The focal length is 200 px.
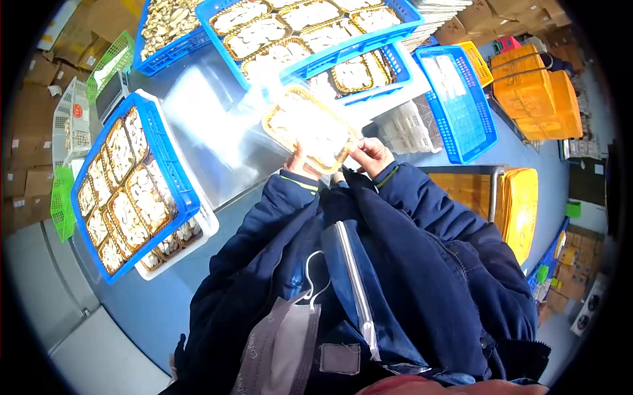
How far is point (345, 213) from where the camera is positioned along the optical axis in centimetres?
40.0

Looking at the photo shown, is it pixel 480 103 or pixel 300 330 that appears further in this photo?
pixel 480 103

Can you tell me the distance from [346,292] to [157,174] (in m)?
0.540

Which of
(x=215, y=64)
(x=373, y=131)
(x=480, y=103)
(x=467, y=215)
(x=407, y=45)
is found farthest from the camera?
(x=373, y=131)

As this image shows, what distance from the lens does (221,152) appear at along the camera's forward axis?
57.3 centimetres

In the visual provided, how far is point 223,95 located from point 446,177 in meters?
1.135

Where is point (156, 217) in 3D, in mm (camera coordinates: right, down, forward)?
(-424, 73, 433)

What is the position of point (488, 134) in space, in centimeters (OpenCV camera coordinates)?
(105.3, -33.1, 82.4)

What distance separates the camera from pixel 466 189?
2.775 ft

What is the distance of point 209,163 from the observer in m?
0.582

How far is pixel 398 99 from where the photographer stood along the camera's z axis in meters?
0.603

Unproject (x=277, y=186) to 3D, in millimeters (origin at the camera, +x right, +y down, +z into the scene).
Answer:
(-64, -8, 386)

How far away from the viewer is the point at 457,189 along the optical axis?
908mm

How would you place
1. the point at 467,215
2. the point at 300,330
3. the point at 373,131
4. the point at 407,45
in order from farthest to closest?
the point at 373,131, the point at 407,45, the point at 467,215, the point at 300,330

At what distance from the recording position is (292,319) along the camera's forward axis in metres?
0.157

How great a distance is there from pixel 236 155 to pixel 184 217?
0.254 meters

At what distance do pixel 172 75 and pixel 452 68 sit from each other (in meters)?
1.347

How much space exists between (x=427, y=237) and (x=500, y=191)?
30.96 inches

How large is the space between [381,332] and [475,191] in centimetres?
100.5

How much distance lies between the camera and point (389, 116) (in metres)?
1.092

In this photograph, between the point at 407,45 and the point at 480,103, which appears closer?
the point at 480,103

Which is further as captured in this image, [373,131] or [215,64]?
[373,131]

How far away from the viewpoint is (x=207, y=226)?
53.3 cm
